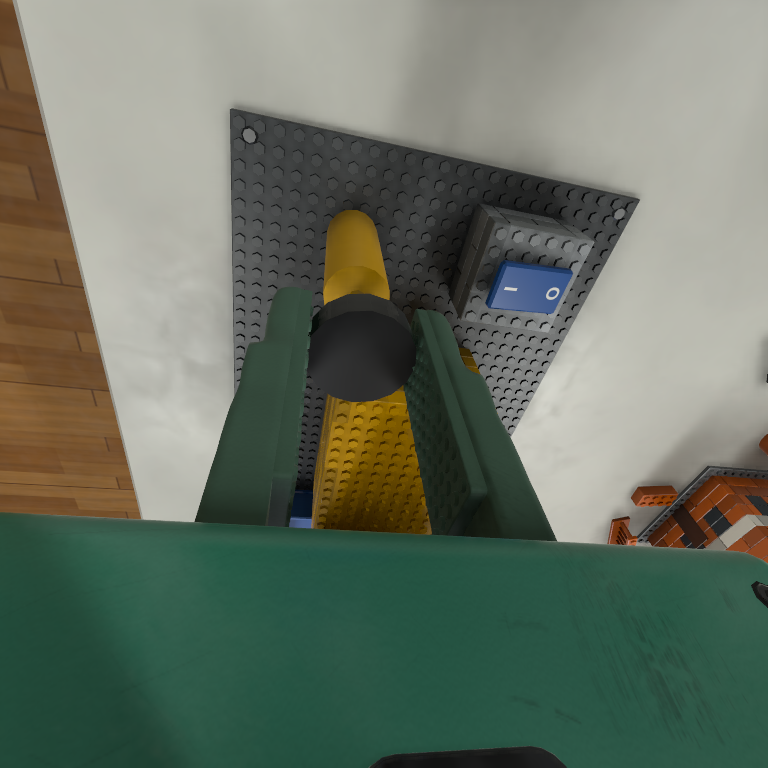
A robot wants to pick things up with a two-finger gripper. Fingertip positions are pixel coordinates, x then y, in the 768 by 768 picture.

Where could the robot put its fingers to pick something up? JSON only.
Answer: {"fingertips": [[641, 511], [661, 472]]}

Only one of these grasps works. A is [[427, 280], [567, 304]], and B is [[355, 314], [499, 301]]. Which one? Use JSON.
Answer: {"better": "A", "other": "finger_hits_object"}

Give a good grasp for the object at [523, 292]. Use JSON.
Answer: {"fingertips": [[479, 337], [553, 175]]}

